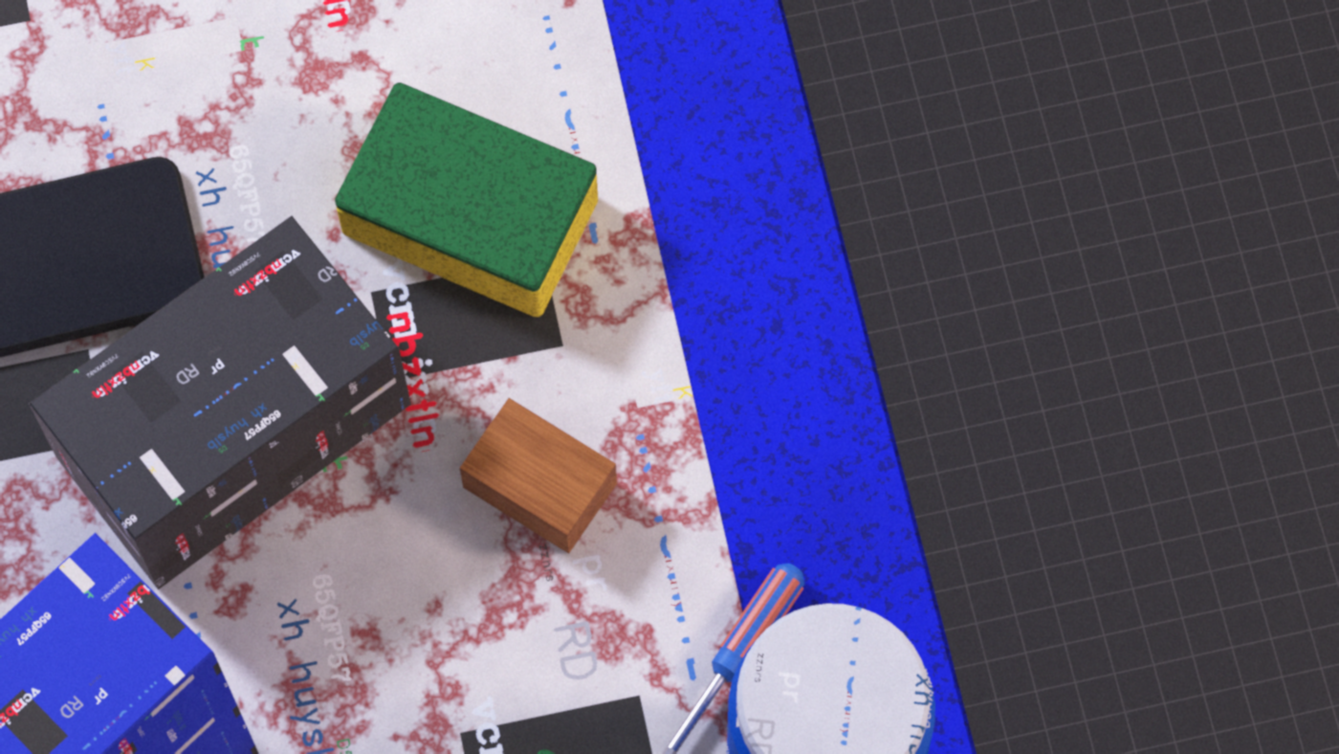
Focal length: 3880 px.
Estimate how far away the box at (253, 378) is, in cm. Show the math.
True span ≈ 13.3 cm
Edges: (89, 499), (361, 300)
Apparent span = √((361 − 89)² + (499 − 300)²) = 337 px
Depth = focal length × true span / apparent span = 3880 × 13.3 / 337 = 153.1 cm
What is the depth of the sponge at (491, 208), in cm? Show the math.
True span ≈ 9.7 cm
Edges: (358, 152), (576, 245)
Apparent span = √((576 − 358)² + (245 − 152)²) = 237 px
Depth = focal length × true span / apparent span = 3880 × 9.7 / 237 = 158.8 cm
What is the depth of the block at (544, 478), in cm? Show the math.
True span ≈ 5.6 cm
Edges: (480, 438), (597, 511)
Apparent span = √((597 − 480)² + (511 − 438)²) = 138 px
Depth = focal length × true span / apparent span = 3880 × 5.6 / 138 = 157.4 cm
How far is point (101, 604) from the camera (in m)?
1.41
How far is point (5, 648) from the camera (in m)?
1.40
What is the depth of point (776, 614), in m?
1.56
